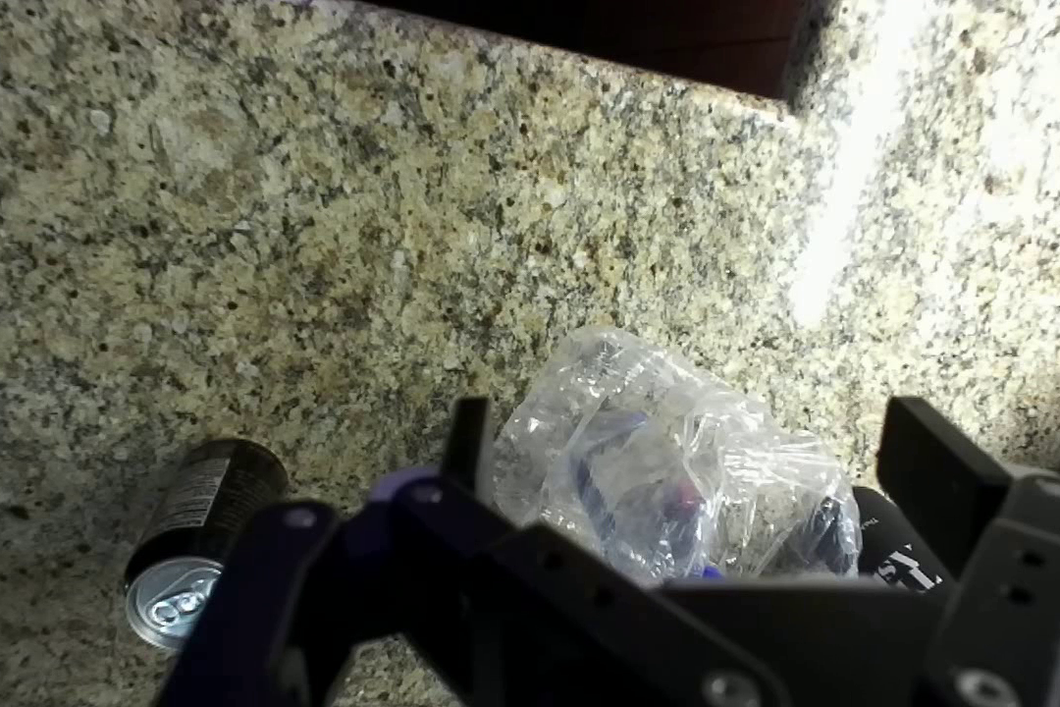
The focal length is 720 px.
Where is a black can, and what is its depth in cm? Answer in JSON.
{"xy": [199, 521], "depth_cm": 35.7}
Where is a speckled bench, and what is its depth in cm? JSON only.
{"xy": [318, 246], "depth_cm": 42.0}
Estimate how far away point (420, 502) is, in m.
0.113
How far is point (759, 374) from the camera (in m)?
0.518
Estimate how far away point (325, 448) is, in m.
0.463
